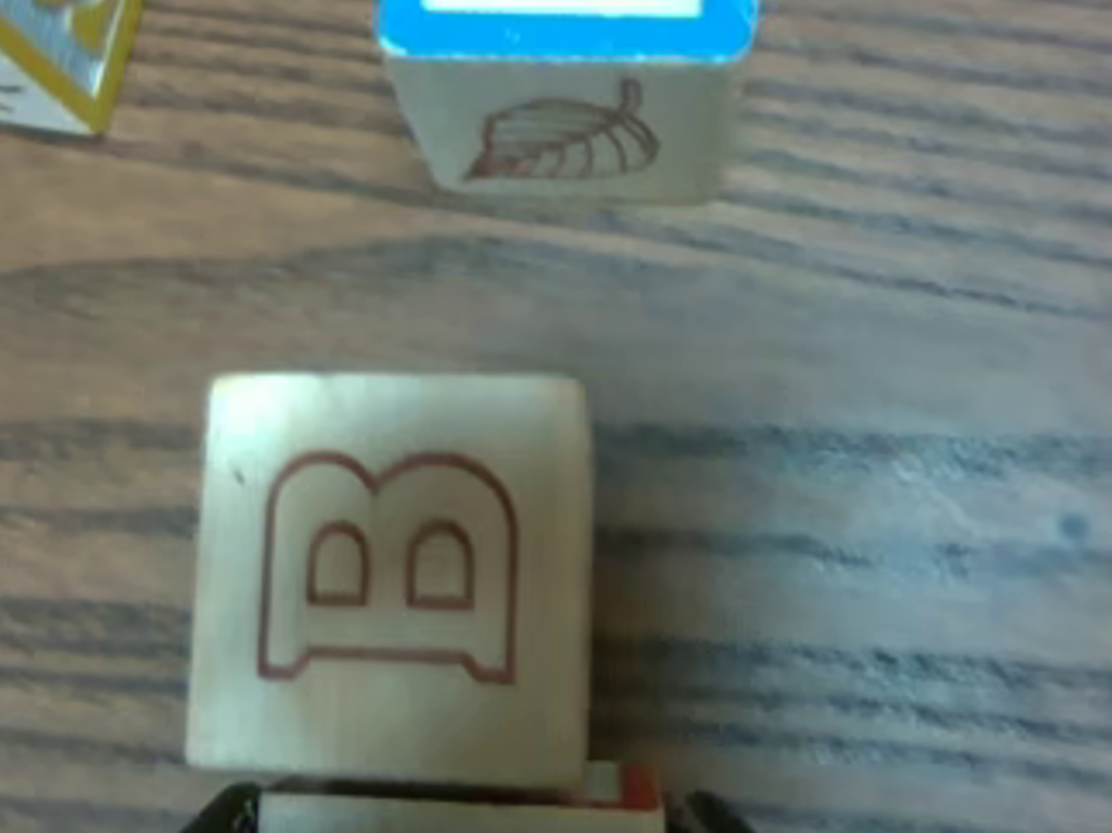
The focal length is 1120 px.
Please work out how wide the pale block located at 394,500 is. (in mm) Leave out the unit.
29
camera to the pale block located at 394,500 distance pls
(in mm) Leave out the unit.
83
